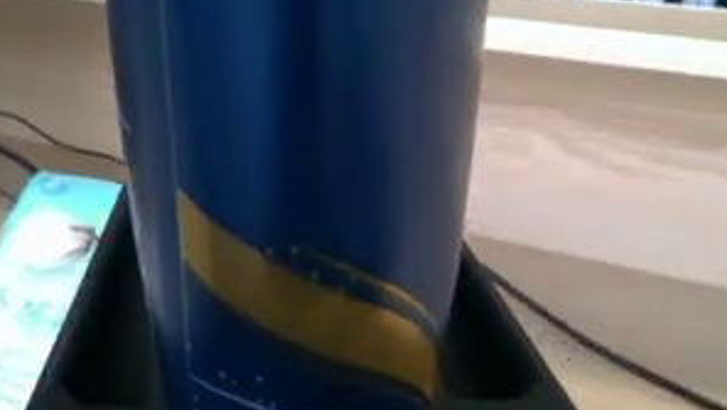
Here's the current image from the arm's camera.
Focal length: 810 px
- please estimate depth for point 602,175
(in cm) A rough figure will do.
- That's 58 cm.
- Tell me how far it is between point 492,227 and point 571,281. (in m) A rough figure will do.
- The distance is about 0.07 m.
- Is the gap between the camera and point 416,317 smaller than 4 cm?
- Nope.
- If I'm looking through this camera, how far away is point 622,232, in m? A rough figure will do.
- Its depth is about 0.59 m.
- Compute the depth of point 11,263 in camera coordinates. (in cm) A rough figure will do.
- The depth is 33 cm.
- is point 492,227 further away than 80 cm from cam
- Nope.
